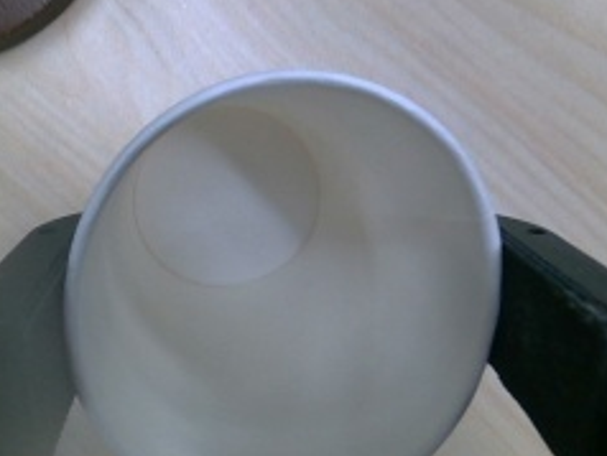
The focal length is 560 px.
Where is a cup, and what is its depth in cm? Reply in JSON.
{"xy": [284, 284], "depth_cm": 14.4}
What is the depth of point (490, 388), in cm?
17.1
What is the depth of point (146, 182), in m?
0.147
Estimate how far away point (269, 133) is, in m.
0.142
